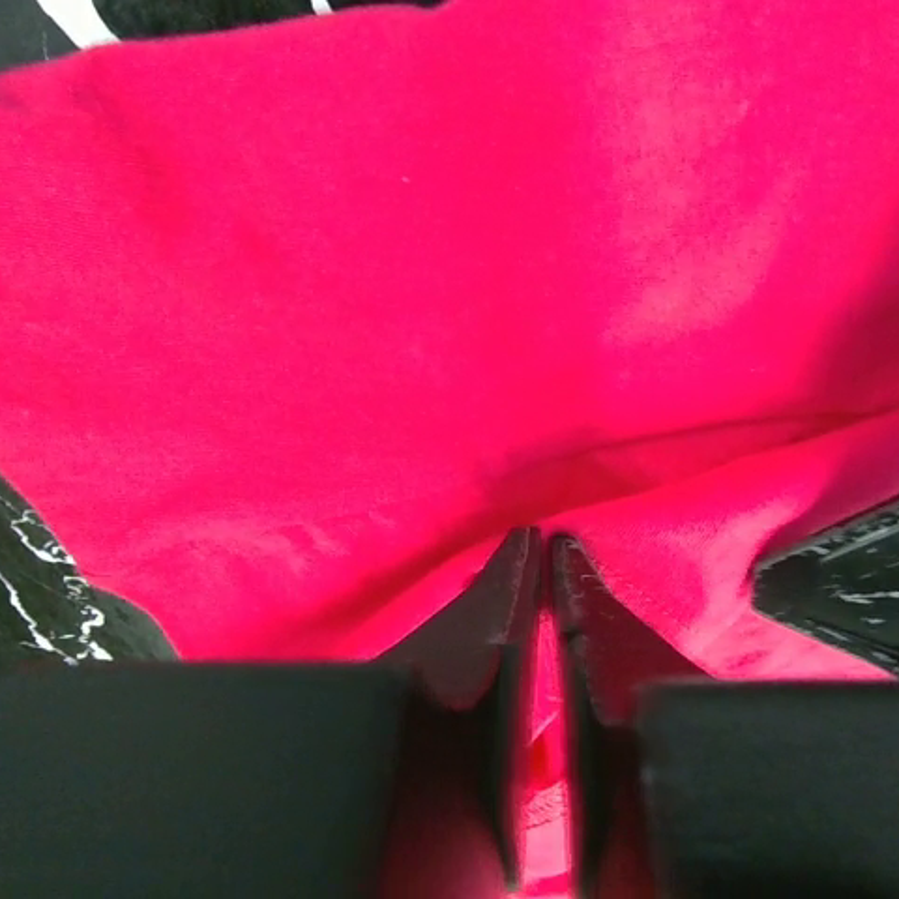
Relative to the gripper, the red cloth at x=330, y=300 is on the left.
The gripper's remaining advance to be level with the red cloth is 0.032 metres.
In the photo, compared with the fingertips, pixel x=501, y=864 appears lower.
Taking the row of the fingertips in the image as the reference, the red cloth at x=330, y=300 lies above it.
